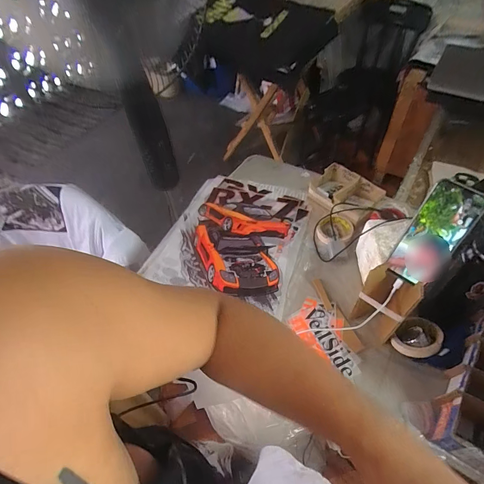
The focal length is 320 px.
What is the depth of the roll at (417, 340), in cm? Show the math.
Endpoints: (390, 338), (444, 338)
Actual span ≈ 11.2 cm
Span in pixels = 444 − 390 = 54 px
Distance from the camera = focal length × actual span / span in pixels = 320 × 11.2 / 54 = 66.4 cm
